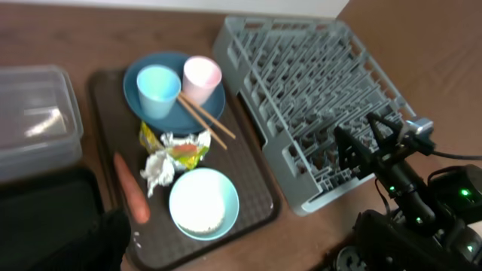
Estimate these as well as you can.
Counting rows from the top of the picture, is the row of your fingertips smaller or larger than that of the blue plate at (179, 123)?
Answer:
The row number is larger for the fingertips.
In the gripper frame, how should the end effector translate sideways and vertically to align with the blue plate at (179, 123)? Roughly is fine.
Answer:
Move 13 centimeters left and 13 centimeters down.
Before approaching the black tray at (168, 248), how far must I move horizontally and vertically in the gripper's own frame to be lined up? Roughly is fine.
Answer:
It's 12 centimeters left and 27 centimeters down.
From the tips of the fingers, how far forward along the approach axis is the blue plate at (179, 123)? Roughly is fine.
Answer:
Close to 40 centimeters.
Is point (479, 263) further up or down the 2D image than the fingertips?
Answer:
In the 2D image, point (479, 263) appears further down.
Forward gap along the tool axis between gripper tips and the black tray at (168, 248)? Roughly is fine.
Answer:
The black tray at (168, 248) is 20 centimeters ahead.
